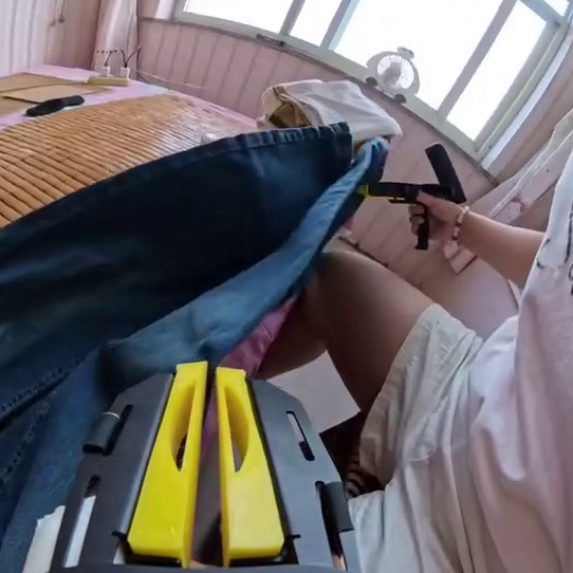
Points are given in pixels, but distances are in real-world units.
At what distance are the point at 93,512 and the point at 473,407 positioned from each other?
11.74 inches

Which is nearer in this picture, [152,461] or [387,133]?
[152,461]

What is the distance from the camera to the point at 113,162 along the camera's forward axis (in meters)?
0.519

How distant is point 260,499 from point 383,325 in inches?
13.89

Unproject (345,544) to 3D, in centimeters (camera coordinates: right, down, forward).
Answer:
(1.8, 5.8, 5.3)

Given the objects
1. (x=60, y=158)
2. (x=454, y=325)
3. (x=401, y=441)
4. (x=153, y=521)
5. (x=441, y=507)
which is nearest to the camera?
(x=153, y=521)

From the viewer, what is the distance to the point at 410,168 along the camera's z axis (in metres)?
1.461

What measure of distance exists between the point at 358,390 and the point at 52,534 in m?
0.402

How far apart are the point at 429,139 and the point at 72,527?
1.739m

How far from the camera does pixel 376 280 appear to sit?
1.454 feet

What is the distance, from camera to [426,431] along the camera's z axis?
254 mm

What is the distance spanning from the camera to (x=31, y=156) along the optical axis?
1.444 ft

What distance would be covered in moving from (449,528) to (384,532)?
5.5 cm

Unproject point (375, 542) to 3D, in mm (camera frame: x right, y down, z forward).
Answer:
(86, 193, 178)

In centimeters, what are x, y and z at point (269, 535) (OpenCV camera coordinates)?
(-0.1, 5.5, 5.2)

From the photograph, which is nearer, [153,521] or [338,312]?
[153,521]

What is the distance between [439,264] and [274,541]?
1806 mm

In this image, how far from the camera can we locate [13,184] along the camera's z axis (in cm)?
36.8

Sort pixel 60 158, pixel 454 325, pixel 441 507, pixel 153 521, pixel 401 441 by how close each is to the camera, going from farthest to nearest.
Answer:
1. pixel 60 158
2. pixel 454 325
3. pixel 401 441
4. pixel 441 507
5. pixel 153 521

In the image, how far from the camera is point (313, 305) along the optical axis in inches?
20.09

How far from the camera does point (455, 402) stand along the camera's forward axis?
26.0cm

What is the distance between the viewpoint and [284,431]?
0.275 ft
